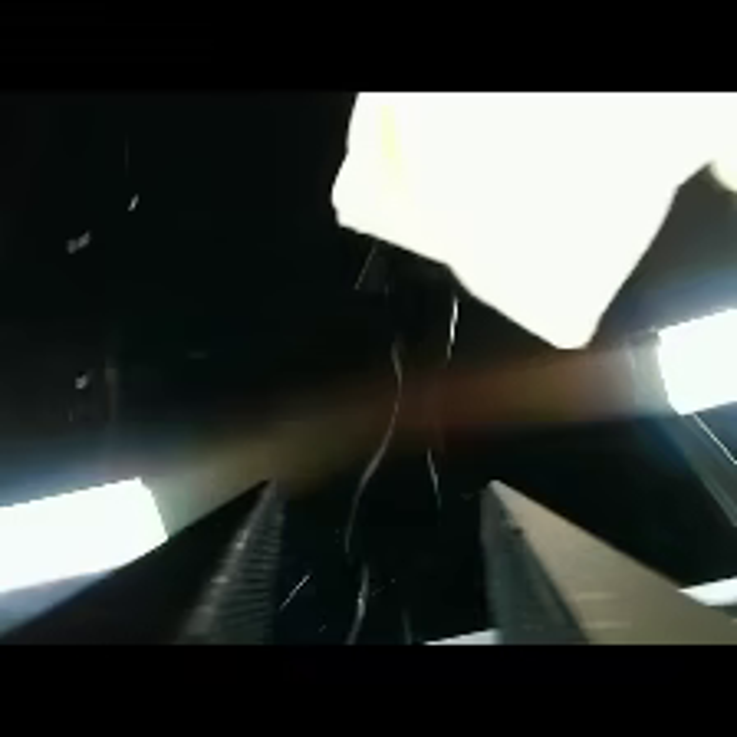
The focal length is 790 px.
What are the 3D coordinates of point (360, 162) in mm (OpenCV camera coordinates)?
(2, -84, 302)

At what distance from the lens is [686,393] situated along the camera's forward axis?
32.3 centimetres

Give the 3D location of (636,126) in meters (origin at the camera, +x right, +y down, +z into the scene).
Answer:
(0.103, -0.093, 0.288)

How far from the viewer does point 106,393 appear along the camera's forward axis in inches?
13.49

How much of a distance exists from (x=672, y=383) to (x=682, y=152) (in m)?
0.091

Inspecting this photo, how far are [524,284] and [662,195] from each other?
0.060 m

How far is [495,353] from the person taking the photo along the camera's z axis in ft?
1.060

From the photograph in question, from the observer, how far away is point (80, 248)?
0.322 m

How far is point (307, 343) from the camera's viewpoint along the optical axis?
0.328 metres

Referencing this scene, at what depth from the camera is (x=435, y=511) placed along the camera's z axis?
1.144 feet

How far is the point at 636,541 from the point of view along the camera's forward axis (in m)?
0.344

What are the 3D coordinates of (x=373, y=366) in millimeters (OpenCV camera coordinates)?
(8, -6, 329)

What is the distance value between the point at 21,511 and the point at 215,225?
167 millimetres

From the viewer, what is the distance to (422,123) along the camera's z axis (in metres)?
0.295

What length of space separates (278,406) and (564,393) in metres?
0.121

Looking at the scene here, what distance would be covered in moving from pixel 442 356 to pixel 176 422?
11.9 cm

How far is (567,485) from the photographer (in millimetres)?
340

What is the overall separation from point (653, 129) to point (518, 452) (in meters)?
0.138
